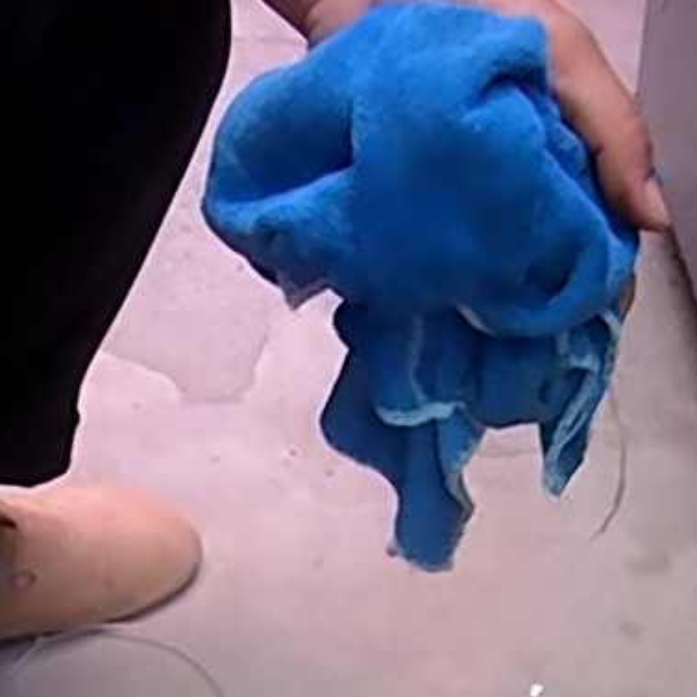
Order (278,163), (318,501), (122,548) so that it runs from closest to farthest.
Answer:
(278,163)
(122,548)
(318,501)

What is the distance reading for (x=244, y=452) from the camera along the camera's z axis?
2.502 feet

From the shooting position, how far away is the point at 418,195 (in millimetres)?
291

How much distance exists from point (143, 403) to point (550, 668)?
0.354m

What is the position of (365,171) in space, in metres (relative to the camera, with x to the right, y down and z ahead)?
(0.004, -0.046, 0.292)

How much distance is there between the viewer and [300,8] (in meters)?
0.367

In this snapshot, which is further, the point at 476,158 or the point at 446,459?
the point at 446,459

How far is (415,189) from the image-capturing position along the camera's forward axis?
290 millimetres

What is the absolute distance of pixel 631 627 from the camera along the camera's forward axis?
63.0 centimetres

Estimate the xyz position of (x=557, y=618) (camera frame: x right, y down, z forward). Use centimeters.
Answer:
(12.1, 15.6, 63.8)

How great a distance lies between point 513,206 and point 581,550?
44.1 centimetres

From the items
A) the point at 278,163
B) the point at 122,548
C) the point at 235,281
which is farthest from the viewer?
the point at 235,281

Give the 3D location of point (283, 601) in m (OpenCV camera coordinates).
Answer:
(-0.038, 0.149, 0.655)

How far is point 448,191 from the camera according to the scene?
0.289 meters

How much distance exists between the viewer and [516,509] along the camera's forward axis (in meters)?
0.716

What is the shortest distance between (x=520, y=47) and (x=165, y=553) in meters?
0.442

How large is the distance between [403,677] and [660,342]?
33.2 cm

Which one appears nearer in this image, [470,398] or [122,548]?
[470,398]

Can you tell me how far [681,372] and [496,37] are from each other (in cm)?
54.1

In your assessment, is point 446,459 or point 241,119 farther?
point 446,459

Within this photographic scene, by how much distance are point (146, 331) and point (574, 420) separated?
1.875 ft

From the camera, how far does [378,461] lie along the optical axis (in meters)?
0.392

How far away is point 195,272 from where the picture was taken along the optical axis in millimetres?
952
